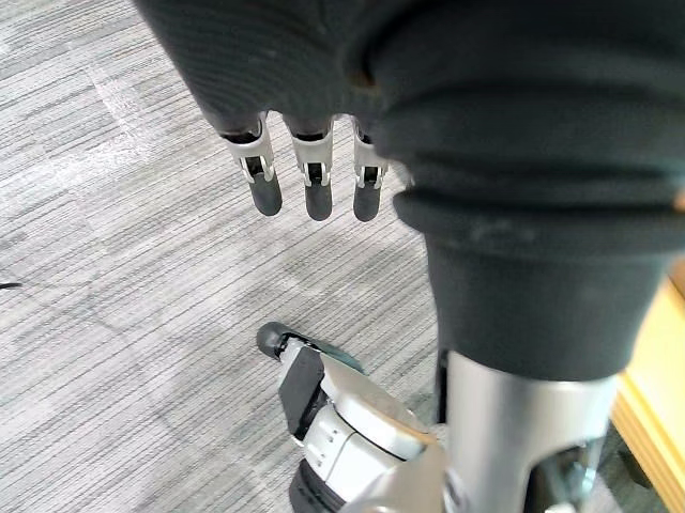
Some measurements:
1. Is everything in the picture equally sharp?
No, the big dark part close to the camera is blurry, while the smaller parts further off look clearer.
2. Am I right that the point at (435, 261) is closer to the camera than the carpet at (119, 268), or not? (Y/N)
Y
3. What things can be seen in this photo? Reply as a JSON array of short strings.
["robot fingers", "robot thumb", "black ribbed sleeve", "silver metal part", "grey striped carpet", "yellow-orange wooden-looking edge"]
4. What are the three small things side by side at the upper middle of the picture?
They are robot fingers with silver joints and dark rounded tips.
